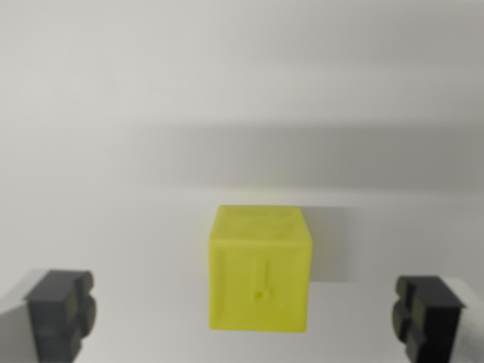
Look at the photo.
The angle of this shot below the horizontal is 74°.
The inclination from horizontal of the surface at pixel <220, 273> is 3°.
